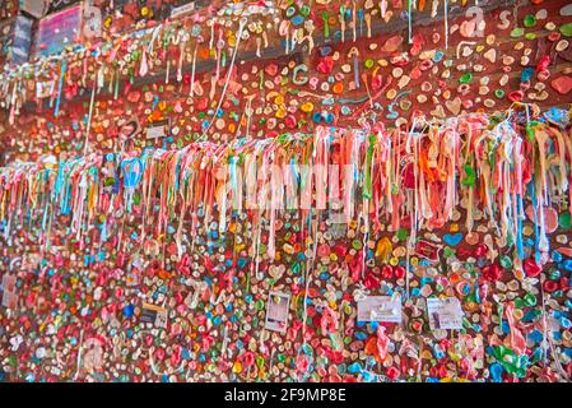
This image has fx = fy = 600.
**Question:** Camera distance of the small paper note located at x=380, y=309 (feet)?
**Answer:** 4.6 feet.

**Question:** Camera distance of the dangling gum strip located at x=542, y=189 (feet)?
**Answer:** 3.7 feet.

**Question:** Camera distance of the surface at x=131, y=47 (feet)?
**Answer:** 6.0 feet.

**Question:** Camera distance of the surface at x=303, y=270 (feet)?
**Answer:** 4.9 feet.

